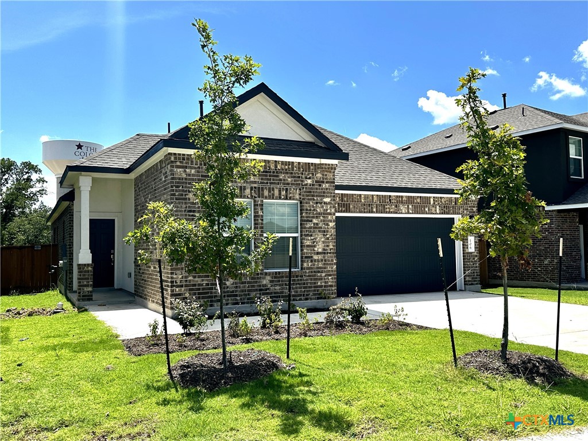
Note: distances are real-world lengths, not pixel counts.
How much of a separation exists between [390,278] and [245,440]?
34.8 feet

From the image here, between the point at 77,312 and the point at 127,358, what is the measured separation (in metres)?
5.02

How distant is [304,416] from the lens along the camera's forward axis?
4324 millimetres

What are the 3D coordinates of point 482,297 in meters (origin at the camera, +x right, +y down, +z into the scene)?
(5.41, 2.22, 13.27)

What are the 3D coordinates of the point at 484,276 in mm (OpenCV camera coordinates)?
(7096, 2081, 17156)

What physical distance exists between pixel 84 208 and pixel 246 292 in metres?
4.84

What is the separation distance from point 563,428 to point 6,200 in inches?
1716

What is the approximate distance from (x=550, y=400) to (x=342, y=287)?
8.49m

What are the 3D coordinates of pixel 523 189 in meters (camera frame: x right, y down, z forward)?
(2.95, -0.40, 5.93)

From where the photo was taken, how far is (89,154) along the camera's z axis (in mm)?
24688

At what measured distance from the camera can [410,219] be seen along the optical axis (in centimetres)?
1422

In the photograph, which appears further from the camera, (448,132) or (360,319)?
(448,132)

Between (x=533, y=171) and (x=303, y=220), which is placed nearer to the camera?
(x=303, y=220)

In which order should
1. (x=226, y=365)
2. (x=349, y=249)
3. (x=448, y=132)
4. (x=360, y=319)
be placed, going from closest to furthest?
1. (x=226, y=365)
2. (x=360, y=319)
3. (x=349, y=249)
4. (x=448, y=132)

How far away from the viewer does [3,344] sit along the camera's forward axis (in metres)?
7.47

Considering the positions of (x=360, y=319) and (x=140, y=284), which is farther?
(x=140, y=284)

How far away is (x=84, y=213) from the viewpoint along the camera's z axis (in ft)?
38.1

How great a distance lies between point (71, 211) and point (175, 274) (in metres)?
6.58

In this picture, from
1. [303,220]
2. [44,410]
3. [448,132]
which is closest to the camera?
[44,410]

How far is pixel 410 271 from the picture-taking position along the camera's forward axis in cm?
1420

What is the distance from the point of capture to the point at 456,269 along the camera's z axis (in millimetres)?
14906

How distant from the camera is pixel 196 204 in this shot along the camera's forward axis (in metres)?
9.82

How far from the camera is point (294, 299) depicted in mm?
10727
